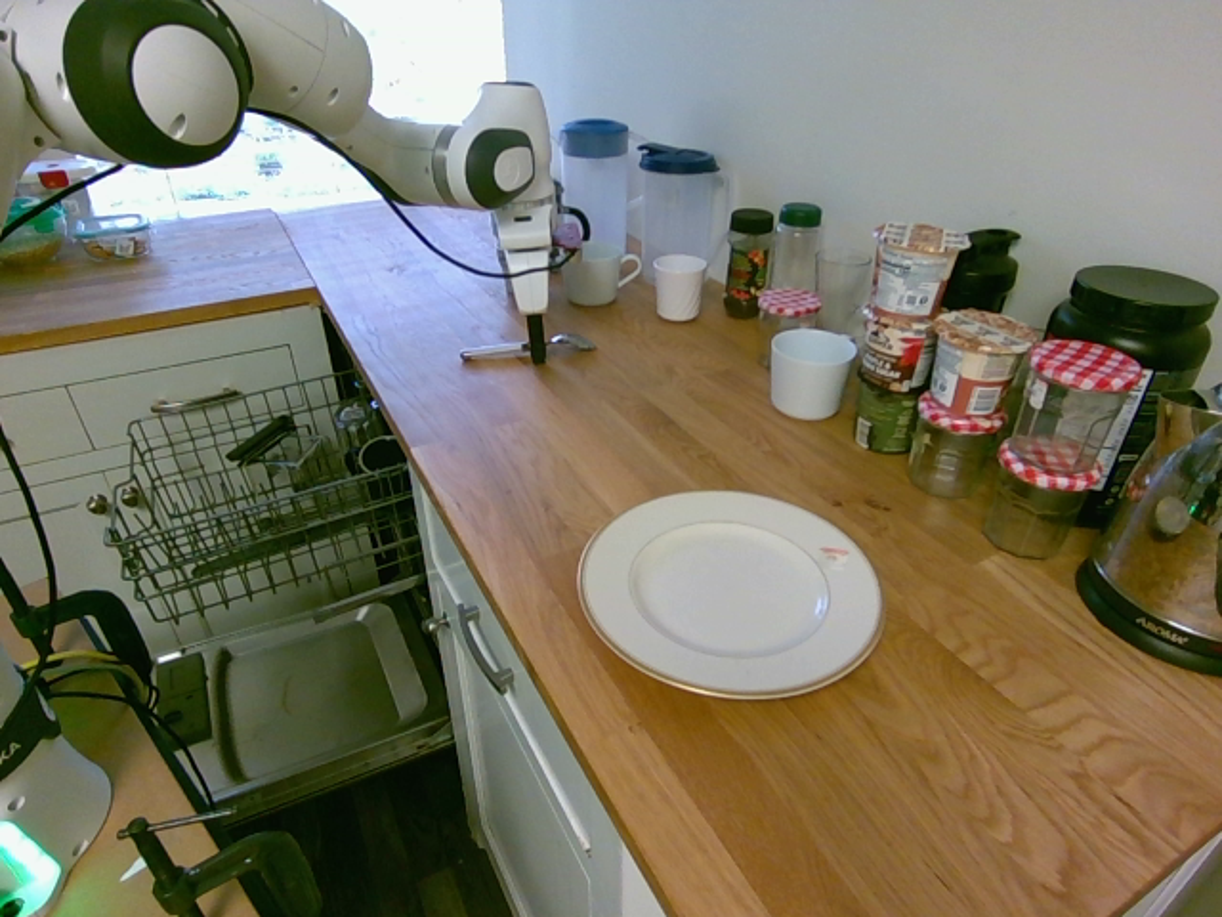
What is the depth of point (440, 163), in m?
0.800
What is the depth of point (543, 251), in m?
0.890
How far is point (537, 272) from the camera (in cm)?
88.9
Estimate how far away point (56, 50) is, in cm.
43.4
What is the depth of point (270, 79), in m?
0.565
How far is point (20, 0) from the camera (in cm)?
45.3
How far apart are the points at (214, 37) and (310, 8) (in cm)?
13.1
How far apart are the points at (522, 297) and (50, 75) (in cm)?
51.4
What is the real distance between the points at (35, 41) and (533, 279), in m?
0.518
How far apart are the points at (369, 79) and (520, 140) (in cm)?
22.0
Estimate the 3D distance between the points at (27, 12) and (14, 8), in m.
0.016
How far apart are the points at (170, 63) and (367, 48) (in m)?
0.224
